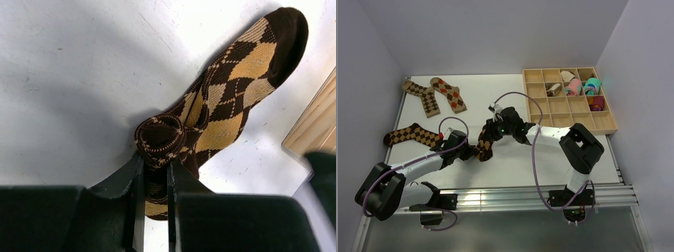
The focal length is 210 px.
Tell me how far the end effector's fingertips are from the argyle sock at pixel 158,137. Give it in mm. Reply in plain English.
Straight-line range from the fingertips to the argyle sock at pixel 158,137: 24 mm.

